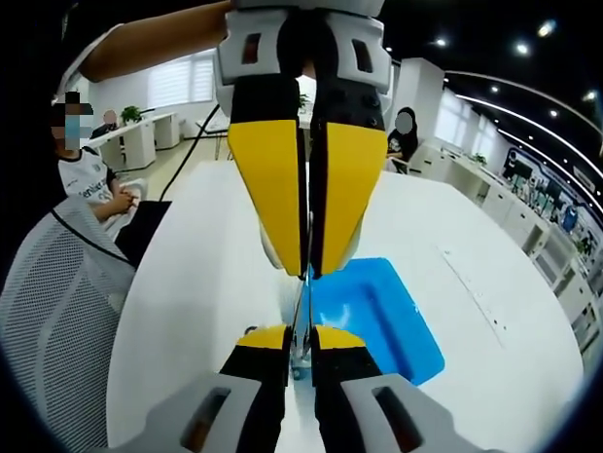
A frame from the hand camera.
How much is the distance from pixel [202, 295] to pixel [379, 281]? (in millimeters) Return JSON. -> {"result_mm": 233}
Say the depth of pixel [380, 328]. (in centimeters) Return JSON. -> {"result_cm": 22.1}
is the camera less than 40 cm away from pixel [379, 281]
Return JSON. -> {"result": true}
